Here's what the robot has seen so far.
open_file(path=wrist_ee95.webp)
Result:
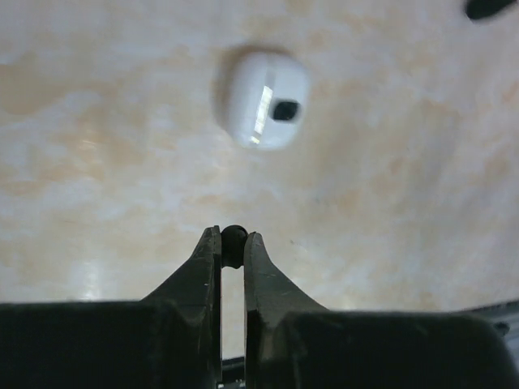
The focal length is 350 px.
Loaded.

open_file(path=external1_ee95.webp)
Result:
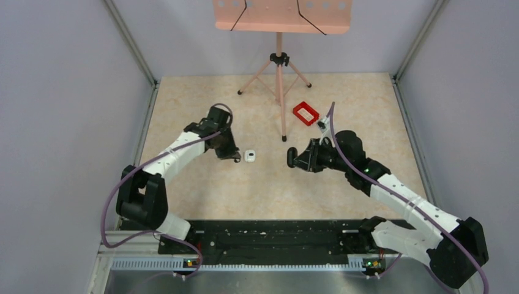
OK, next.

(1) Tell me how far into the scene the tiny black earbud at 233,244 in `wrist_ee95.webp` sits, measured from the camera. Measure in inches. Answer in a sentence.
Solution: I'd say 5.7 inches.
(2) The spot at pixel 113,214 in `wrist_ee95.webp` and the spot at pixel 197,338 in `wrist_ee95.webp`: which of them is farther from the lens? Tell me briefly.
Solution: Probably the spot at pixel 113,214 in `wrist_ee95.webp`.
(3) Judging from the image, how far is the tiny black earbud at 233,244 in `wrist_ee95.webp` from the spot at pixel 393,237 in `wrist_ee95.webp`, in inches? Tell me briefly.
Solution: ~9.4 inches
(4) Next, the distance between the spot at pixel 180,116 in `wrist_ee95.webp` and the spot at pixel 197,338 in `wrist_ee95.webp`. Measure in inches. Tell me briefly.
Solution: Roughly 6.2 inches in a straight line.
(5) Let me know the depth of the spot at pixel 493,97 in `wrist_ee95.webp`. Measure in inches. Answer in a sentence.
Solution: The camera is 11.7 inches from the spot at pixel 493,97 in `wrist_ee95.webp`.
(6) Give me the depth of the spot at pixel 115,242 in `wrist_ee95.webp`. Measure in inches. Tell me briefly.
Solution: Approximately 8.7 inches.
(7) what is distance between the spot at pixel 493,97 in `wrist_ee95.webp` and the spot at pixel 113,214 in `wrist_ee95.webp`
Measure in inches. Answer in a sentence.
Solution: They're about 12.1 inches apart.
